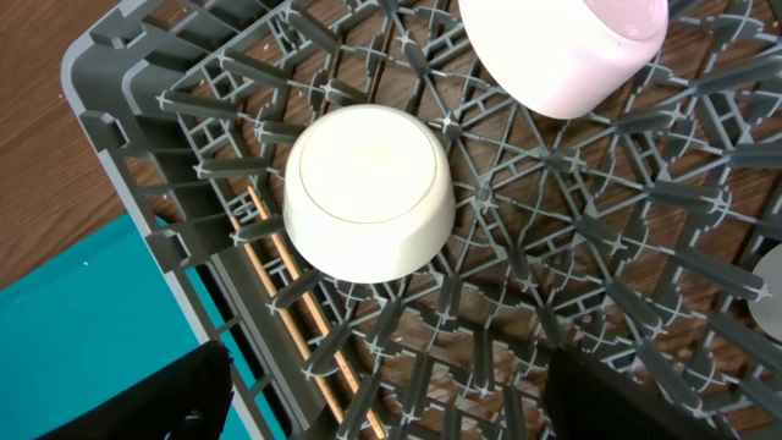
direction to move the white bowl at (368, 209) to reach the grey rack at (199, 105), left or right: left
Vertical direction in the photo, the grey rack at (199, 105) to the white bowl at (368, 209): down.
